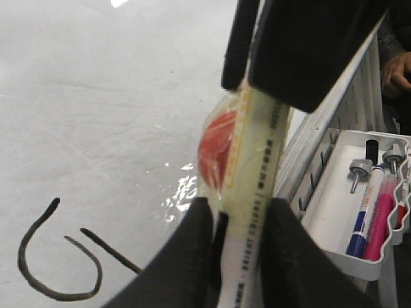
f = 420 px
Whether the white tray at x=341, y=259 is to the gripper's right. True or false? True
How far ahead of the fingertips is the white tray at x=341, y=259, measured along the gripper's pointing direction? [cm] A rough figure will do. 23
